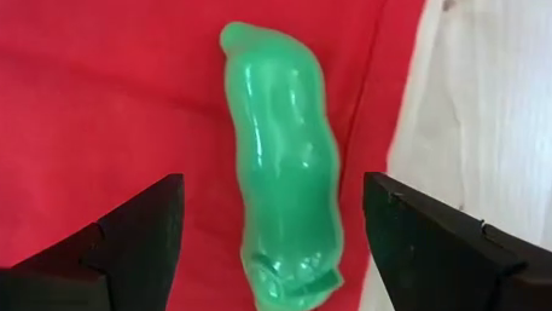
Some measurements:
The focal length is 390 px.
[request] which direction should the gripper slide sideways so it gets closer to the red cloth at (34,11)?
[1] left
[2] right
[reply] 1
[request] which way does the green toy vegetable need to move to get to the red cloth at (34,11)? left or right?
[1] right
[2] left
[reply] 2
[request] Tell me if the red cloth at (34,11) is up or down from the green toy vegetable in this photo.
[1] up
[2] down
[reply] 1
